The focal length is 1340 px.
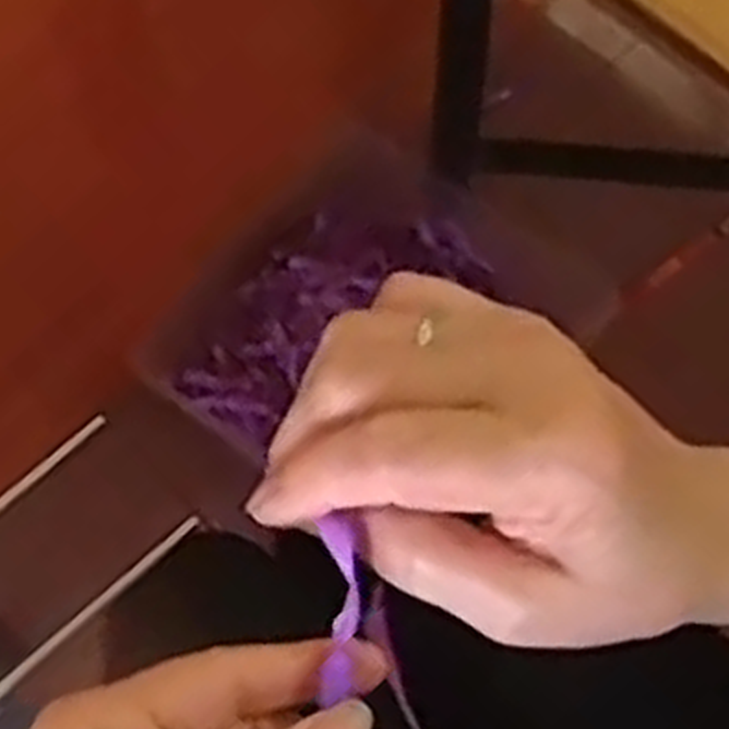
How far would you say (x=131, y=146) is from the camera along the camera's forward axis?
0.97 metres

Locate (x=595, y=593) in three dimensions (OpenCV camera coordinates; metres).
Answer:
(0.055, 0.056, 0.330)

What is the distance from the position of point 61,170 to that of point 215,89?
13.7 centimetres

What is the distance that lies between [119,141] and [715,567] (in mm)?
705

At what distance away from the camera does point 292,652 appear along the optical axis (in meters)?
0.34

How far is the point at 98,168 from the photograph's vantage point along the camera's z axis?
3.150 feet

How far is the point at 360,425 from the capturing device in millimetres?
316

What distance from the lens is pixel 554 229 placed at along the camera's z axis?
1.24 meters

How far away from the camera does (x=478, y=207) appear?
124.6 centimetres

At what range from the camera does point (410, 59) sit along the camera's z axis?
1105 mm

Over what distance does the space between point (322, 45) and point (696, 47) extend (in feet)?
1.78

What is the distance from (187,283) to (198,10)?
0.769ft

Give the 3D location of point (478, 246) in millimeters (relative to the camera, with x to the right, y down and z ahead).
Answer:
(100, -104, 1249)

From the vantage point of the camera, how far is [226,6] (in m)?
0.95

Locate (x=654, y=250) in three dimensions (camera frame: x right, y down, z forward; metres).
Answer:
(0.250, -0.097, 1.230)

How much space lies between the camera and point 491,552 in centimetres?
33.0
